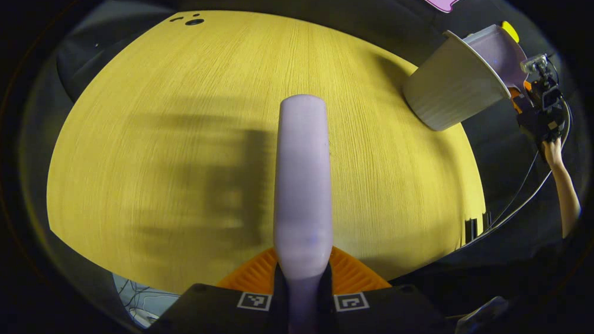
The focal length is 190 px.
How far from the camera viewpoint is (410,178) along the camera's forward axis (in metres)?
0.296

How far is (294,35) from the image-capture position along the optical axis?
0.347 metres

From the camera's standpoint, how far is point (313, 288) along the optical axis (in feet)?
0.309

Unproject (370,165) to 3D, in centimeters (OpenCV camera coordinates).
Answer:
(11.3, -0.3, 27.5)

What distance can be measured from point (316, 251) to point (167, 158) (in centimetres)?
19.9

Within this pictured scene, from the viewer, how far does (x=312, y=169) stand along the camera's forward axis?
120 millimetres

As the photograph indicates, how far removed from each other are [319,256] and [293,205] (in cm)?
4.0

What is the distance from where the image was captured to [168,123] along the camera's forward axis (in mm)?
201

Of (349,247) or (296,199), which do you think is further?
(349,247)

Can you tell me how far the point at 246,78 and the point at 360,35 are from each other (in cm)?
46.1

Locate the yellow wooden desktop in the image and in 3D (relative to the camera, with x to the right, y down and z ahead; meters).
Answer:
(159, 122), at (-0.184, -0.065, 0.197)

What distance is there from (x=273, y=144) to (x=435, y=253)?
378mm

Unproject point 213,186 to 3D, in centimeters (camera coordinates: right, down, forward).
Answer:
(-9.4, 2.5, 19.7)

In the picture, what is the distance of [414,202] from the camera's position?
11.05 inches

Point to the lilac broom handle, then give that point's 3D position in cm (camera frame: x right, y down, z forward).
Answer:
[302, 181], at (0.3, 1.0, 11.7)

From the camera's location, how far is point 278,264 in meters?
0.109

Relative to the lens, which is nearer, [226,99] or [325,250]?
[325,250]

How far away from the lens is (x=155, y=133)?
0.191 metres

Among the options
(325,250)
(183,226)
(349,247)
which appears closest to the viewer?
(325,250)
